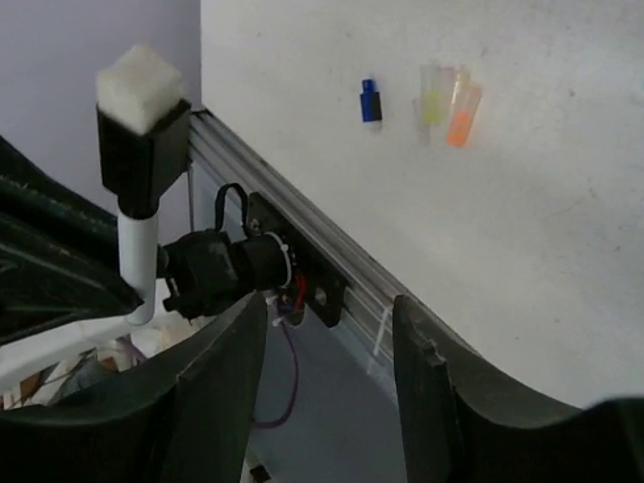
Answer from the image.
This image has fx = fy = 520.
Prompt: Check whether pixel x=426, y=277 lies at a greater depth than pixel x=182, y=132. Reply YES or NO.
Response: YES

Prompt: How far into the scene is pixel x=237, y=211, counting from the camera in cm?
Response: Roughly 72.2 cm

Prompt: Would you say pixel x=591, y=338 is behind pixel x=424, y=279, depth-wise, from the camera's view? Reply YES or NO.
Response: NO

